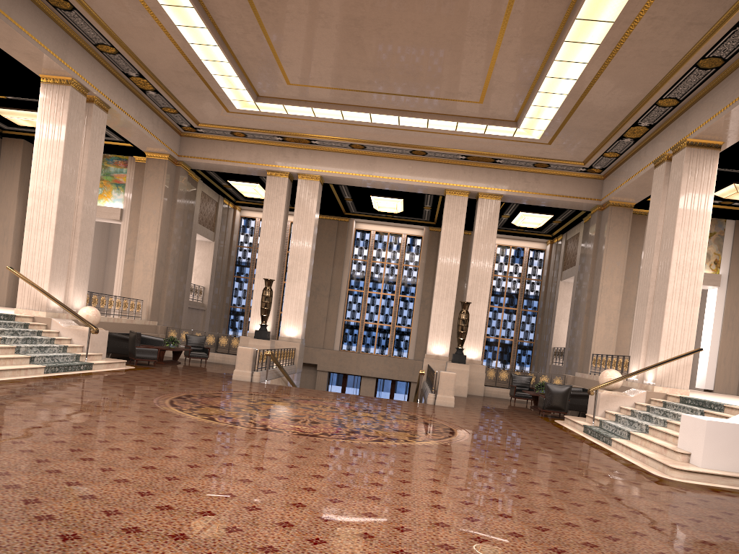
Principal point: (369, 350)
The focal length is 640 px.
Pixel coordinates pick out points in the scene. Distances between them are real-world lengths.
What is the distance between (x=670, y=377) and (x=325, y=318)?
16.1 m

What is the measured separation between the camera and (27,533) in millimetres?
3721

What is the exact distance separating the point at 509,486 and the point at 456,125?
12.7 meters

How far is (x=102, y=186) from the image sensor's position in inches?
822

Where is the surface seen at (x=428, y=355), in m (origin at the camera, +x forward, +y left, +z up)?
(20.21, -1.87, -0.17)

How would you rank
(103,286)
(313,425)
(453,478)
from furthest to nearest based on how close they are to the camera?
1. (103,286)
2. (313,425)
3. (453,478)

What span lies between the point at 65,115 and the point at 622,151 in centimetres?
1402

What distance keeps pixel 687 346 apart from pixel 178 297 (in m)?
16.1

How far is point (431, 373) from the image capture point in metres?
16.8

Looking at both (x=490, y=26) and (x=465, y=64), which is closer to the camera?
(x=490, y=26)

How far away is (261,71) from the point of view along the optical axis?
15.3 meters

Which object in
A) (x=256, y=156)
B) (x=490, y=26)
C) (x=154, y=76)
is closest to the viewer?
(x=490, y=26)

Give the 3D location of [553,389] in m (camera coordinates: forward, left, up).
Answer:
(15.13, -4.39, -0.95)

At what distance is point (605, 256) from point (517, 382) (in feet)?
15.3

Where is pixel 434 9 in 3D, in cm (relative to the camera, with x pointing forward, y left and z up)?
(1154, -119, 618)

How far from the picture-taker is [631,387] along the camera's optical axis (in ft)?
48.2

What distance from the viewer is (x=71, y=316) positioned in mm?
15357

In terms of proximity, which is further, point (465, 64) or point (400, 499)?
point (465, 64)

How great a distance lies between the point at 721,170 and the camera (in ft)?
51.3

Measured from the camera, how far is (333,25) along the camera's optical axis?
1259 centimetres

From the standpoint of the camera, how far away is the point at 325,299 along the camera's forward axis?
2714cm

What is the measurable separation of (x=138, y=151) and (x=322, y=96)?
702 centimetres

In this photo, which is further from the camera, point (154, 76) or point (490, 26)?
point (154, 76)
